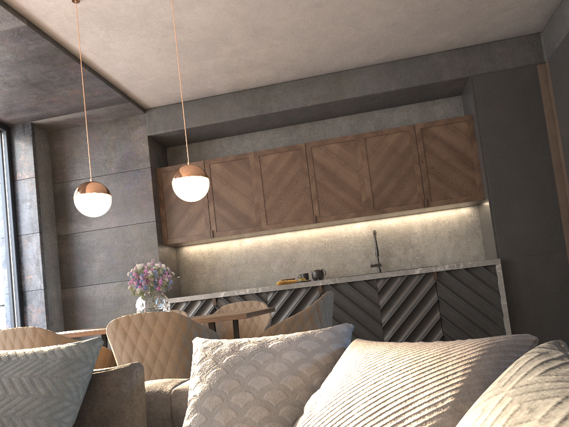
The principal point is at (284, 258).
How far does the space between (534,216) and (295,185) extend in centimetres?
234

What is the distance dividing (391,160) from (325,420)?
429cm

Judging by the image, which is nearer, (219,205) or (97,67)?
(97,67)

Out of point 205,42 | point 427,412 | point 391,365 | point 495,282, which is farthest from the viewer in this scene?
point 495,282

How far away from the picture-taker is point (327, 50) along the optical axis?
180 inches

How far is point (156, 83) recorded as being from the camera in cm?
482

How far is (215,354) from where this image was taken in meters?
1.44

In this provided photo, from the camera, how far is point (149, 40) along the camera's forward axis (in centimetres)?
405

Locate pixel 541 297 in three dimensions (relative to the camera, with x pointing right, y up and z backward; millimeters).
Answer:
(2378, -357, -4540)

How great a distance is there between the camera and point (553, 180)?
4.58 metres

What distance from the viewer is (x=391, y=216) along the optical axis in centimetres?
526

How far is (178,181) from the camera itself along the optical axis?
3084 millimetres

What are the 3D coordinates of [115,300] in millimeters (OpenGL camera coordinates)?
(-1836, -457, -5343)

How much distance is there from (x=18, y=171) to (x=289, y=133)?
2969 mm

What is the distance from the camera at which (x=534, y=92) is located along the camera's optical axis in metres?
4.65

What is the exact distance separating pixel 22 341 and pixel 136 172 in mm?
3290

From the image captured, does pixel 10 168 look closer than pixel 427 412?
No

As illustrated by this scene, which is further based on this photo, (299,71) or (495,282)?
(299,71)

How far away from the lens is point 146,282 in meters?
3.08

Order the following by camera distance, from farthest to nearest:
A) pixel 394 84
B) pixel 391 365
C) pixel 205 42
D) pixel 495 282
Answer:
pixel 394 84, pixel 495 282, pixel 205 42, pixel 391 365

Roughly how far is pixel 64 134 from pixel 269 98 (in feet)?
7.86

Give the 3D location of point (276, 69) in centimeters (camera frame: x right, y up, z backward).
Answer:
(-7, 186, -482)

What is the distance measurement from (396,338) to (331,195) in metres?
1.60
